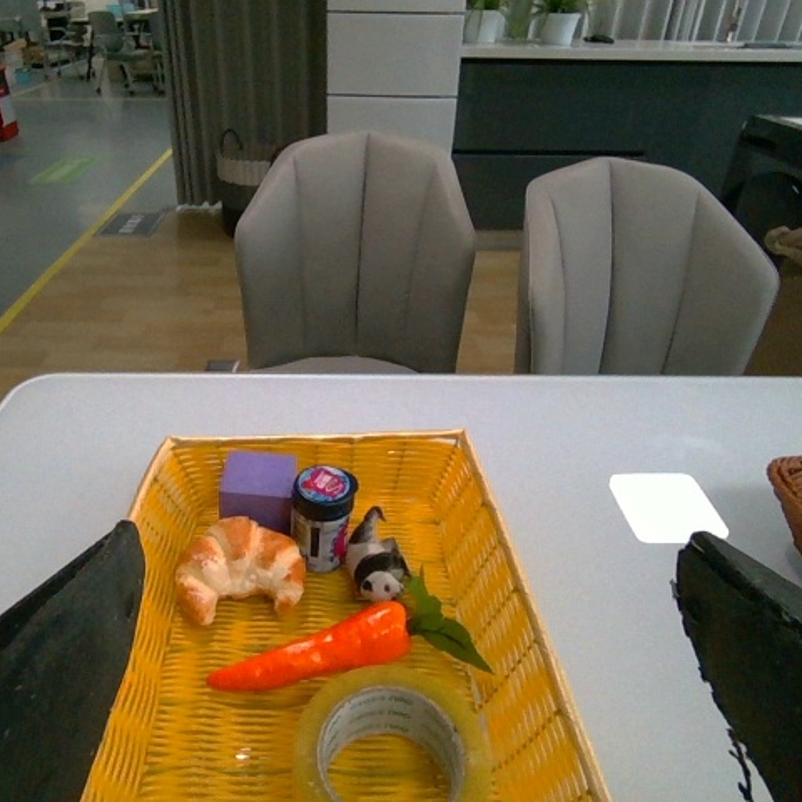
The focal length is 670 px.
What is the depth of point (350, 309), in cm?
131.8
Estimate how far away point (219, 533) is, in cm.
50.0
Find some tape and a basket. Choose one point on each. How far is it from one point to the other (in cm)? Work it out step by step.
Tape: pixel (375, 700), depth ~ 40.2 cm
Basket: pixel (182, 739), depth ~ 41.1 cm
Offset in the image plane ~ 12.2 cm
Depth offset = 41.1 - 40.2 = 0.9 cm
Straight-line distance = sqrt(offset in the image plane**2 + depth offset**2) = sqrt(12.2**2 + 0.9**2) = 12.2 cm
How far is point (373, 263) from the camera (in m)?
1.25
